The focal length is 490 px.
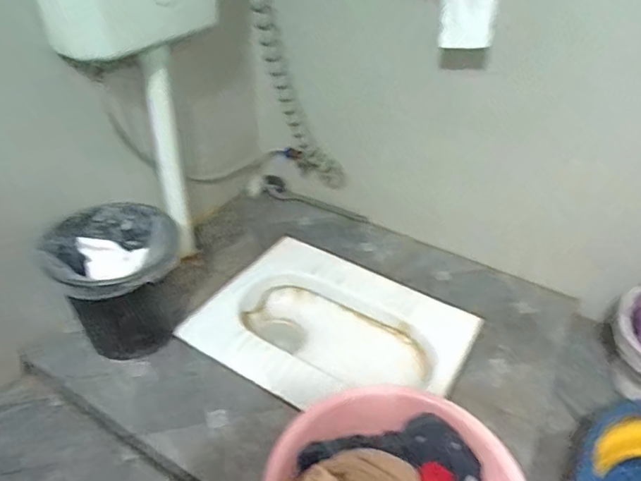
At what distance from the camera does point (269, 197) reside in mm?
1500

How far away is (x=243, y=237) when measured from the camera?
1.31m

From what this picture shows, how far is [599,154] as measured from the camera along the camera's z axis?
3.943 ft

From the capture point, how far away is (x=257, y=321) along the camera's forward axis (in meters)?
1.21

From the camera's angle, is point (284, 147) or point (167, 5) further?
point (284, 147)

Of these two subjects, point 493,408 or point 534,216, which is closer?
point 493,408

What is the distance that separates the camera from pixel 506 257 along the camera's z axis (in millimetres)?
1353

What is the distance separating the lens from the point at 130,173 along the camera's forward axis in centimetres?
125.9

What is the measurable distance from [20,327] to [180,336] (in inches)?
14.68

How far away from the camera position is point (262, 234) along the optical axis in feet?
4.36

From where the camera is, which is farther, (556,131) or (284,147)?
(284,147)

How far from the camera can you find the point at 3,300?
3.465 feet

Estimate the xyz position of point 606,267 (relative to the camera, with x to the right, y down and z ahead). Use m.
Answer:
(0.730, 0.069, 1.261)

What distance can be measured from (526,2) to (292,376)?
87.7 centimetres

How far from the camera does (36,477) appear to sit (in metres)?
0.87

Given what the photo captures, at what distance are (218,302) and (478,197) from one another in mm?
734

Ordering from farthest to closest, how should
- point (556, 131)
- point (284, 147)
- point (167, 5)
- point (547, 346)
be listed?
point (284, 147)
point (556, 131)
point (547, 346)
point (167, 5)

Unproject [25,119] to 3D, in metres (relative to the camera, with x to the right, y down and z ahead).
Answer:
(-0.609, -0.250, 1.017)

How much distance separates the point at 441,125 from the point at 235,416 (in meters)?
0.84

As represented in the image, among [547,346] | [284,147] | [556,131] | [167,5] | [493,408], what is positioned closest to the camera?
[167,5]

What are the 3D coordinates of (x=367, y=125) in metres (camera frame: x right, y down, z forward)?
(0.125, -0.311, 1.328)

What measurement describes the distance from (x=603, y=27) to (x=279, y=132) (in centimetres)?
77.9

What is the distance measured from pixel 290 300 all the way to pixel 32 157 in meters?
0.69
